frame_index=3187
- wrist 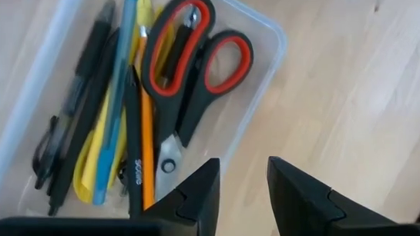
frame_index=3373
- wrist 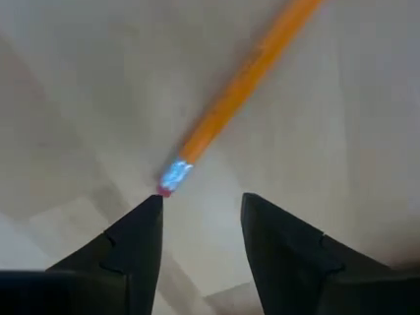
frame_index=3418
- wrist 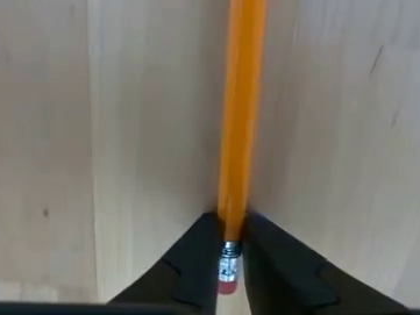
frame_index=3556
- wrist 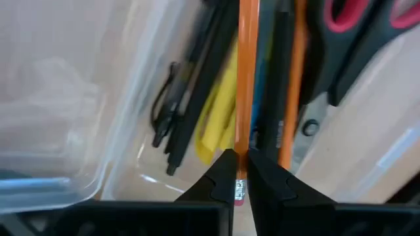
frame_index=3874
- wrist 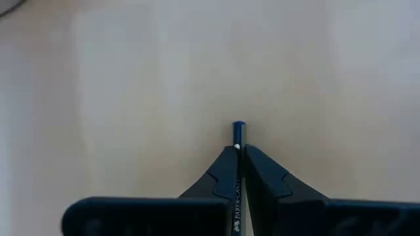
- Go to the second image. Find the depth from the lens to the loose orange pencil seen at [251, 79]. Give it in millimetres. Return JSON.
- {"result_mm": 108}
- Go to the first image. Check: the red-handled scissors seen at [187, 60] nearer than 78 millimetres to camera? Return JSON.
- {"result": false}
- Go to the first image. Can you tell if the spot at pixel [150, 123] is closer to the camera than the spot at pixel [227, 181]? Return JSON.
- {"result": true}
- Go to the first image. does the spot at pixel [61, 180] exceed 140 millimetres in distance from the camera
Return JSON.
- {"result": true}
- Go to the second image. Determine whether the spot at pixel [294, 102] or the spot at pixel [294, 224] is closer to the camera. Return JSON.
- {"result": "spot at pixel [294, 224]"}
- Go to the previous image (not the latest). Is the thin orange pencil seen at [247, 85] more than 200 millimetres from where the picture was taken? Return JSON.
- {"result": false}
